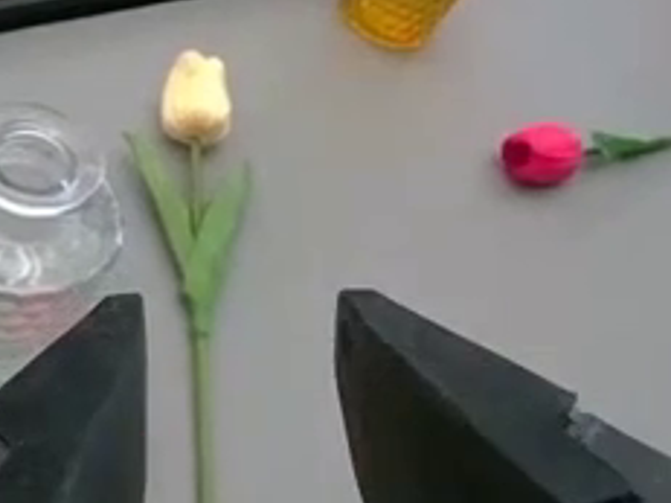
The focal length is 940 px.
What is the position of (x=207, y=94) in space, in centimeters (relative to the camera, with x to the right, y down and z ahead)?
(-6.0, -7.4, 43.7)

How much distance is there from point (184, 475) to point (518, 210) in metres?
0.251

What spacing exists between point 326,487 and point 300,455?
0.049 ft

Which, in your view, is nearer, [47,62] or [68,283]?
[68,283]

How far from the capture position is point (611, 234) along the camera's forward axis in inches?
21.23

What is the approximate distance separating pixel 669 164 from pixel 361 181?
214 millimetres

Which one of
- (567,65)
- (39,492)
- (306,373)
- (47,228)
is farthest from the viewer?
(567,65)

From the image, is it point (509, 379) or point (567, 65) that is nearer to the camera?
point (509, 379)

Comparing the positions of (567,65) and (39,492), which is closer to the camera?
(39,492)

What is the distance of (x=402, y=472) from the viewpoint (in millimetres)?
89

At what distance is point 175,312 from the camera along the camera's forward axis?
38.9 centimetres

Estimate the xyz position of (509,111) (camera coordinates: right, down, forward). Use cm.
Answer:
(9.8, -8.2, 57.3)

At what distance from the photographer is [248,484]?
1.176 feet

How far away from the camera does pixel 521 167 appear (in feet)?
1.715

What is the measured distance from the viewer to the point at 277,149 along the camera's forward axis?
0.475m

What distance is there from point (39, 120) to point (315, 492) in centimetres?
17.5

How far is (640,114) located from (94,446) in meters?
0.597

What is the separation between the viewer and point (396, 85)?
21.53 inches

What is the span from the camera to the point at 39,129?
0.291m

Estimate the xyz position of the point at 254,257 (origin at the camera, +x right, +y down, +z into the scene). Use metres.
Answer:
(-0.038, 0.002, 0.426)

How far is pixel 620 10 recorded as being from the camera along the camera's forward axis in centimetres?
69.8

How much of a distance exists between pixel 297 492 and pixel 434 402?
296mm

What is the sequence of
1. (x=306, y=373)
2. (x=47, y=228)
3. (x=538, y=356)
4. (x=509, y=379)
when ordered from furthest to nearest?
(x=538, y=356), (x=306, y=373), (x=47, y=228), (x=509, y=379)
